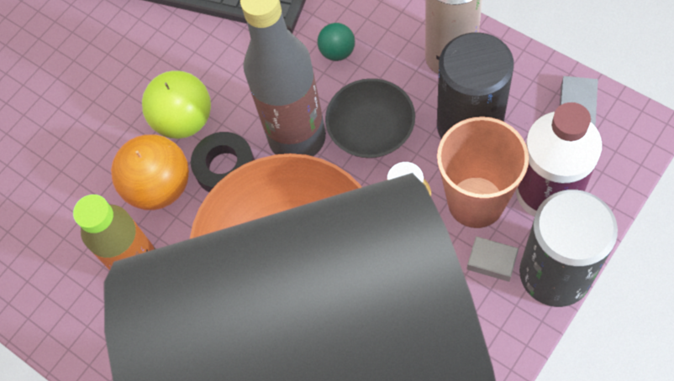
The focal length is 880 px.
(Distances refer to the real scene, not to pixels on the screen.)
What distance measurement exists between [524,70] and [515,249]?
0.671ft

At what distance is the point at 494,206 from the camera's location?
2.552ft

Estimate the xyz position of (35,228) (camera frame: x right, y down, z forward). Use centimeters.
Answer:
(-30.3, 3.8, 88.5)

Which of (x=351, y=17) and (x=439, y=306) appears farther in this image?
(x=351, y=17)

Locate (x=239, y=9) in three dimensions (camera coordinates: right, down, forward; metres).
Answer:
(-0.105, -0.196, 0.956)

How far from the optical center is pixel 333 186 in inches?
32.82

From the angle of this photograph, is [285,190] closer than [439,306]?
No

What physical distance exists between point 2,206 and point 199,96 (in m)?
0.234

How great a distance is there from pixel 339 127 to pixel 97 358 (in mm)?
323

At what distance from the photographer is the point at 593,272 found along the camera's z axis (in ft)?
2.383

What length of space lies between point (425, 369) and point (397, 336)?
0.045 feet

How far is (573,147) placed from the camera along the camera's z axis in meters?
0.734

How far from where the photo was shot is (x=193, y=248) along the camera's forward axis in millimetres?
310

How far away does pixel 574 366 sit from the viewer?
160.6cm

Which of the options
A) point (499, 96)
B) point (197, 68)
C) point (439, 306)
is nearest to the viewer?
point (439, 306)

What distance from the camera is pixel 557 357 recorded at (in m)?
1.615

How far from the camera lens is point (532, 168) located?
30.34 inches

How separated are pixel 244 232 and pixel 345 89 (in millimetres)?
592

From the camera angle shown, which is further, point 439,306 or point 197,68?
point 197,68

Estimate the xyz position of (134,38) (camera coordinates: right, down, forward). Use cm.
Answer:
(-22.3, -16.8, 97.0)

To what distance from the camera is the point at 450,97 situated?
0.791 metres

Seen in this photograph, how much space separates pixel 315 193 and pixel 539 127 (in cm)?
22.2

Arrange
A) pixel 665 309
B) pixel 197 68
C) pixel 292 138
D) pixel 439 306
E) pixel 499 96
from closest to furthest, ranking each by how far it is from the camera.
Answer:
pixel 439 306 < pixel 499 96 < pixel 292 138 < pixel 197 68 < pixel 665 309
